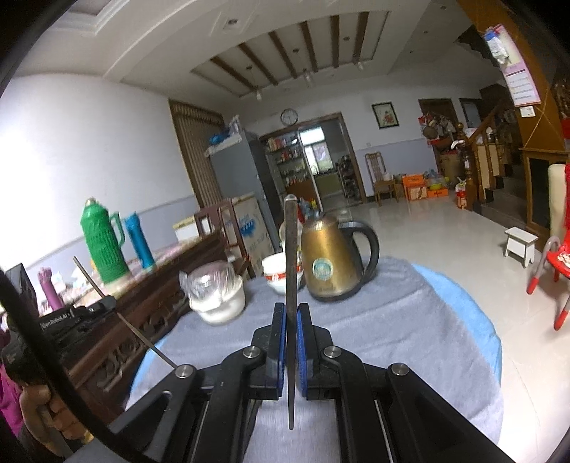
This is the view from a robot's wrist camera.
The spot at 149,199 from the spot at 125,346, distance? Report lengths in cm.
about 171.5 cm

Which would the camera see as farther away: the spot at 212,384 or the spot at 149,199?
the spot at 149,199

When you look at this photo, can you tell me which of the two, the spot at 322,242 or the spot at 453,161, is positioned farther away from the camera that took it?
the spot at 453,161

